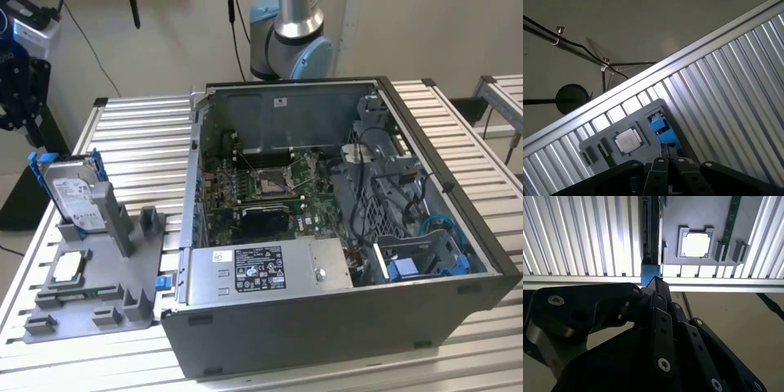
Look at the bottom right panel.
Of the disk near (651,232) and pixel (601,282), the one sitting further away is pixel (601,282).
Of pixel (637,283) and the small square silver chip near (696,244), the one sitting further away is pixel (637,283).
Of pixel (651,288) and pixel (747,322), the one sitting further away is pixel (747,322).
